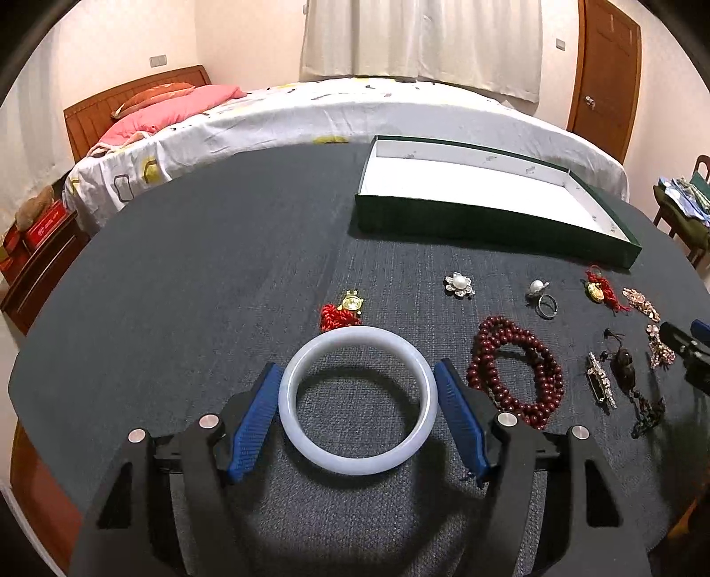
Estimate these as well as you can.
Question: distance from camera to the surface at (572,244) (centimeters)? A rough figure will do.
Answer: 20

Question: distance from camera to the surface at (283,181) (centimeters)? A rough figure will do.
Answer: 33

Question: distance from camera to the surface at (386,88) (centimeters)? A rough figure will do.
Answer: 81

